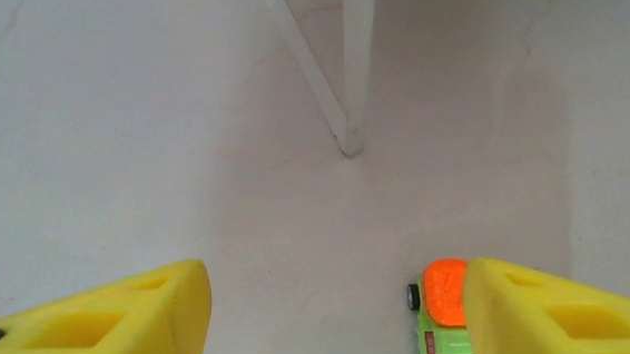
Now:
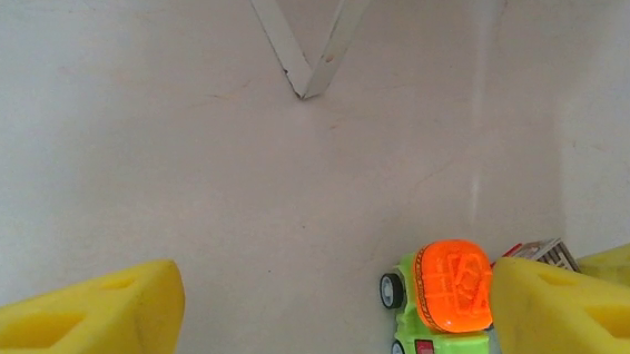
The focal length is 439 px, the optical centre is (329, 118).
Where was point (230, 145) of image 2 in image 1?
[297, 193]
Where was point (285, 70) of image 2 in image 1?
[334, 135]
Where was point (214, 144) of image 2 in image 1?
[286, 193]
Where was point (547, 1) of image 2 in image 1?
[571, 41]
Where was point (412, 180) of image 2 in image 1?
[435, 212]
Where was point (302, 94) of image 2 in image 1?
[345, 151]
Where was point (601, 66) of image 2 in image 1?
out of view
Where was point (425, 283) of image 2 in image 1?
[426, 289]
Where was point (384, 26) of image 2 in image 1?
[413, 89]
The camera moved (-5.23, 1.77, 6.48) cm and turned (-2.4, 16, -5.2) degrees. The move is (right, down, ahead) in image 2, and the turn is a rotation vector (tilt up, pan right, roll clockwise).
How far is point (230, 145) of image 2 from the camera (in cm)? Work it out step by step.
Same point in image 1: (297, 193)
Lens distortion: small
Without the rotation = (297, 193) rotated by (2.4, -16, 5.2) degrees = (162, 169)
Parallax in x = 162 - 230 = -68 px
Pixels from centre = 162 - 329 = -167 px
Depth = (focal length * move right - pixels from centre * move ahead) / parallax = (439 * (-5.23) - (-167) * 6.48) / (-68) = (-2295.97 - (-1082.16)) / (-68) = -1213.81 / (-68) = 17.9 cm
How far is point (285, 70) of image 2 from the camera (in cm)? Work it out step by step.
Same point in image 1: (334, 135)
Lens distortion: small
Without the rotation = (334, 135) rotated by (2.4, -16, 5.2) degrees = (208, 111)
Parallax in x = 208 - 285 = -77 px
Pixels from centre = 208 - 329 = -121 px
Depth = (focal length * move right - pixels from centre * move ahead) / parallax = (439 * (-5.23) - (-121) * 6.48) / (-77) = (-2295.97 - (-784.08)) / (-77) = -1511.89 / (-77) = 19.6 cm
